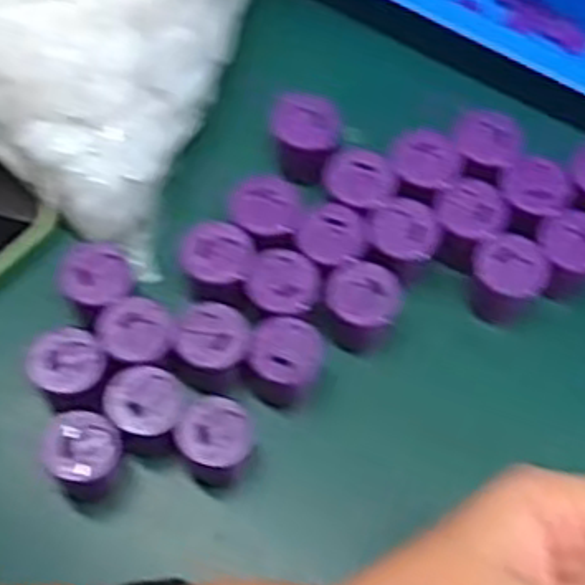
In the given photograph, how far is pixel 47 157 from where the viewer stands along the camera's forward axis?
0.41 metres

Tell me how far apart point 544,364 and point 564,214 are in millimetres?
66

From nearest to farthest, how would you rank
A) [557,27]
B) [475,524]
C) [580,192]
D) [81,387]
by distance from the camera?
[475,524] → [81,387] → [580,192] → [557,27]

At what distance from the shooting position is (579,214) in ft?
1.38

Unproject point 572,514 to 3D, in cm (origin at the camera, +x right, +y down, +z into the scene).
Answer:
(7.9, 6.3, 27.9)

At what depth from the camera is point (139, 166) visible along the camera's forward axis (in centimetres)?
42.8

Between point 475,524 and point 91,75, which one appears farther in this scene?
point 91,75

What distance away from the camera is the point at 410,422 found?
0.43 m

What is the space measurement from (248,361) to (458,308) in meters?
0.10

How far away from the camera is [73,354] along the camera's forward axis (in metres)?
0.39

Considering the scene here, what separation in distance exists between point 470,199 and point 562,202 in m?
0.04

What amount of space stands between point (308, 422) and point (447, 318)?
76mm

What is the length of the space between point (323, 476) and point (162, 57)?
0.19 metres

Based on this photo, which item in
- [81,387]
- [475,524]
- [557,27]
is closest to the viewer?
[475,524]

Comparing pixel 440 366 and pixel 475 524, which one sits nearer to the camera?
pixel 475 524

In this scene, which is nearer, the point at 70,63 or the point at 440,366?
the point at 70,63

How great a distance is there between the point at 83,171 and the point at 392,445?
0.18 m

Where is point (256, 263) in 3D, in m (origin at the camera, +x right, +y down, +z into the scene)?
(-0.014, -0.011, 0.406)

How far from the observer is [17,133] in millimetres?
415

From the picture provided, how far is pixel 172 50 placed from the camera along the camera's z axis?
1.375ft

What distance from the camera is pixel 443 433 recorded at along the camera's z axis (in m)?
0.43

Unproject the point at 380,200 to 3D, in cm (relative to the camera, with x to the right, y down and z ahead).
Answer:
(3.7, -3.8, 42.2)

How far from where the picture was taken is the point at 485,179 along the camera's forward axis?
43.0 centimetres
